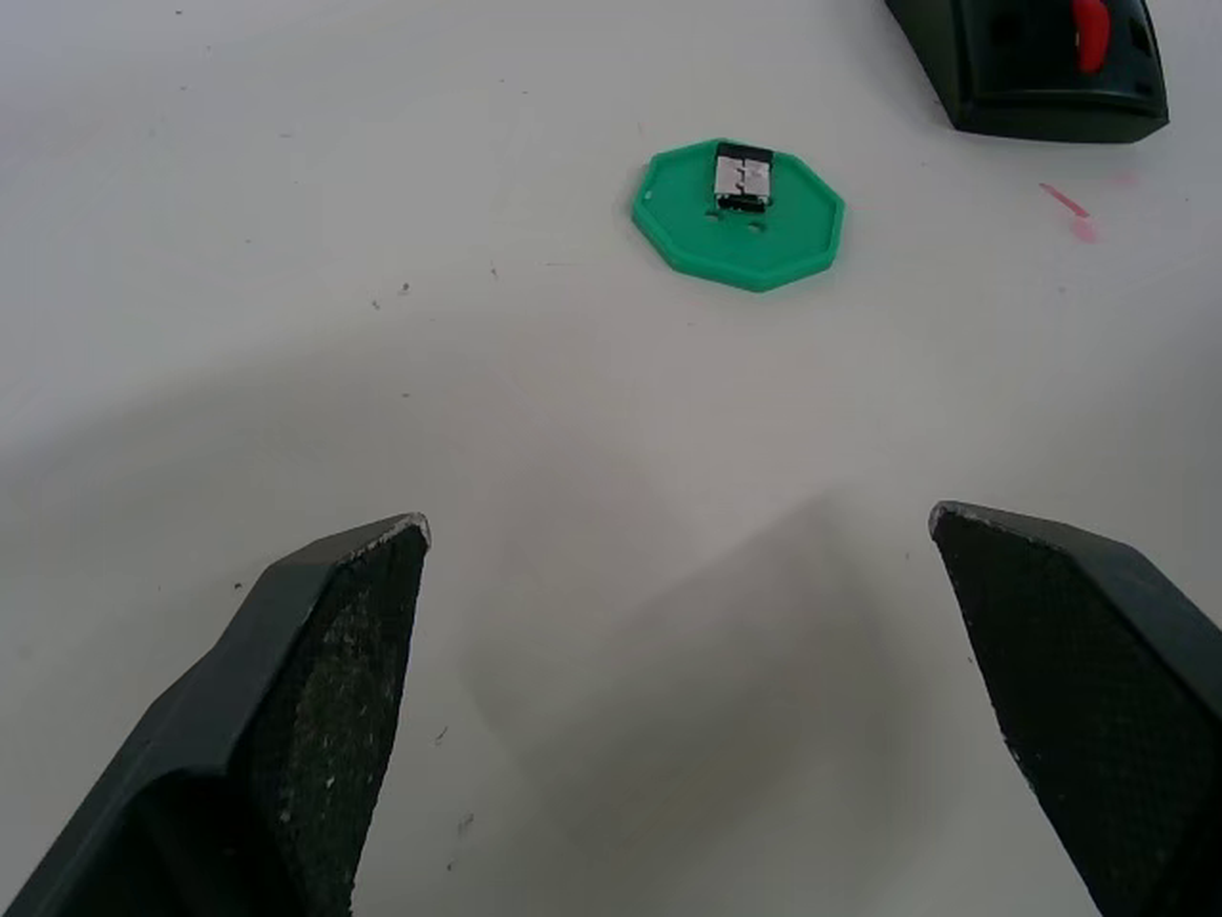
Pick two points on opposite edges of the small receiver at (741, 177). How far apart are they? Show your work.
Real size ≈ 1.3 cm
Opposite edges: (716, 176), (770, 180)
Apparent size = √((770 − 716)² + (180 − 176)²) = 54 px
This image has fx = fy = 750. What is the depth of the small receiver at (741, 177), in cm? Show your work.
Distance = focal length × real size ÷ apparent size = 750 × 1.3 ÷ 54 = 18.1 cm
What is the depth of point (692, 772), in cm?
11.2
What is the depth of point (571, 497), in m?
0.138
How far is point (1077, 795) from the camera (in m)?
0.072
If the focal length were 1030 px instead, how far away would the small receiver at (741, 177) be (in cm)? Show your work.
Distance = focal length × real size ÷ apparent size = 1030 × 1.3 ÷ 54 = 24.8 cm
